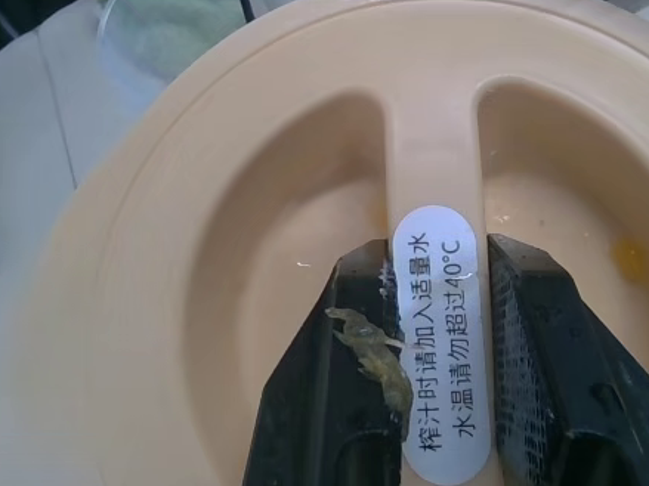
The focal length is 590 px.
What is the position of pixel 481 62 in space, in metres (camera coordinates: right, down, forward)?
(0.029, -0.034, 0.106)

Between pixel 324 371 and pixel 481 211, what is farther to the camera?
pixel 481 211

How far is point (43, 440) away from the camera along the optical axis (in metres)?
0.100

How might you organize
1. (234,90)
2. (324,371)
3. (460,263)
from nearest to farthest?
1. (324,371)
2. (460,263)
3. (234,90)

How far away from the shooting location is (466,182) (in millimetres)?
96

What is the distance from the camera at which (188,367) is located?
0.333ft

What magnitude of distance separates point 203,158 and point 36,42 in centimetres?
45.3

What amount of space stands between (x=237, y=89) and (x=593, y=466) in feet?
0.284

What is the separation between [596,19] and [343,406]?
0.090m

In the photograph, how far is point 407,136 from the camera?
0.333 ft

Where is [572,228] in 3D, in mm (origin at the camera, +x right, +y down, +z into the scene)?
(49, -3, 112)

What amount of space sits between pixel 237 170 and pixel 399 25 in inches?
1.66

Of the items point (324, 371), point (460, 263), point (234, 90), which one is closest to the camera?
point (324, 371)

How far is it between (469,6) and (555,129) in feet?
0.097

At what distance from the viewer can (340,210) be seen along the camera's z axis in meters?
0.118

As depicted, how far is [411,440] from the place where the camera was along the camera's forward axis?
0.279ft

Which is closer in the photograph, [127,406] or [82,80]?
[127,406]

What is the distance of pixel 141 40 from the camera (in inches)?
16.59

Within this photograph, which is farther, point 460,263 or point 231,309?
point 231,309

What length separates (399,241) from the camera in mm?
95

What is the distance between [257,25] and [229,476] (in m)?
0.083

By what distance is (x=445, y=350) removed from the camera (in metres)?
0.087

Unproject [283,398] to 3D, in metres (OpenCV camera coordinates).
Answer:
(-0.005, 0.018, 0.068)
